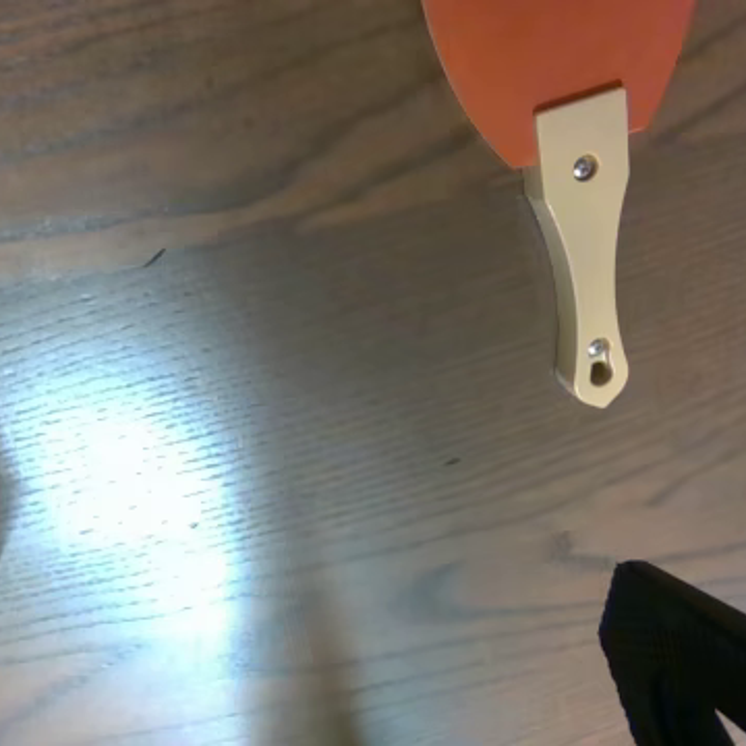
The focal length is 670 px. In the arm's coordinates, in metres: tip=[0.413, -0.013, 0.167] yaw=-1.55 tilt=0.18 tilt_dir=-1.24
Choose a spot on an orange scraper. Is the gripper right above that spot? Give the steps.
Orange scraper: pixel (558, 65)
Spot straight below the gripper: (202, 292)
Gap right in the picture: about 0.123 m
Gap up in the picture: about 0.081 m
Picture right, in the arm's axes = (cos(yaw), sin(yaw)) = (cos(-1.55), sin(-1.55)) = (0.021, -1.000)
Picture up, in the arm's axes = (-sin(yaw), cos(yaw)) = (1.000, 0.021)
Move = gap right * picture right + gap up * picture up = 0.123 * (0.021, -1.000) + 0.081 * (1.000, 0.021) = (0.084, -0.121) m
Goal = tip + move = (0.413, -0.013) + (0.084, -0.121) = (0.497, -0.134) m
Length of the move = sqrt(0.084^2 + (-0.121)^2) = 0.147 m
Lined up (within 0.02 m)? 0.147 >= 0.02, so no
